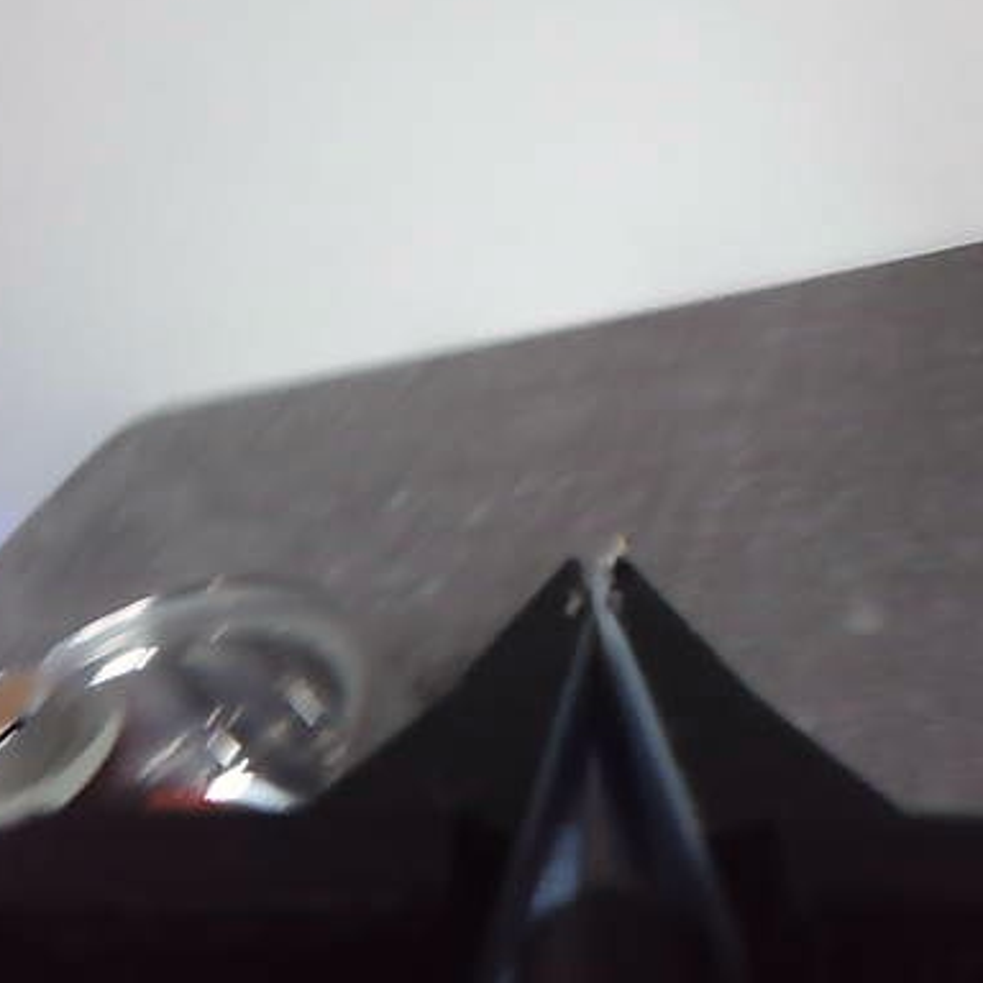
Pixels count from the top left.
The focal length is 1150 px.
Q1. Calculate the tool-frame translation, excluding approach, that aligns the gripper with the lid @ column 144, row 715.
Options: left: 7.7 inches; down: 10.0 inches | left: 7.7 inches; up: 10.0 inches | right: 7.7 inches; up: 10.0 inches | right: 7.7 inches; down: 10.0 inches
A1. left: 7.7 inches; down: 10.0 inches

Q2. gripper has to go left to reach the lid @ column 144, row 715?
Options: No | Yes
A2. Yes

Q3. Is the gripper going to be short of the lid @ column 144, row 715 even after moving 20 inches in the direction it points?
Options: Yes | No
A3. No

